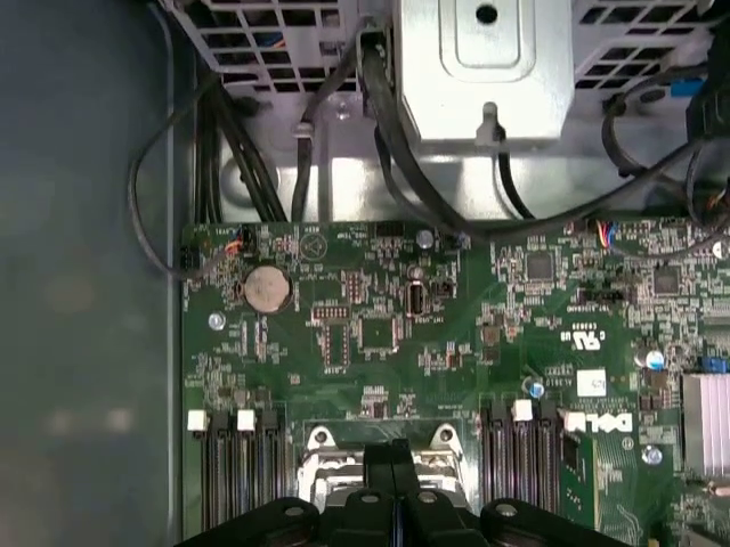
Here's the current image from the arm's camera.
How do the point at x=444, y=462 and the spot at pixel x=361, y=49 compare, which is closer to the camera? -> The spot at pixel x=361, y=49.
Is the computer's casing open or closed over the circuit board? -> Open, with the board exposed.
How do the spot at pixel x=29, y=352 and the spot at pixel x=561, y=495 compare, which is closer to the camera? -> The spot at pixel x=29, y=352.
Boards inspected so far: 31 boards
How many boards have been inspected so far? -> 31 boards
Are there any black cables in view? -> Yes, several.
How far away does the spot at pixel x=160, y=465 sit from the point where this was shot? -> 18.7 centimeters.
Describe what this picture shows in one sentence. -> A black gripper reaches over a green Dell circuit board with memory slots, a round coin-like battery and black cables, next to a metal chassis and a plain dark grey surface.
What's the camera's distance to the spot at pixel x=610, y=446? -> 20.2 centimeters.
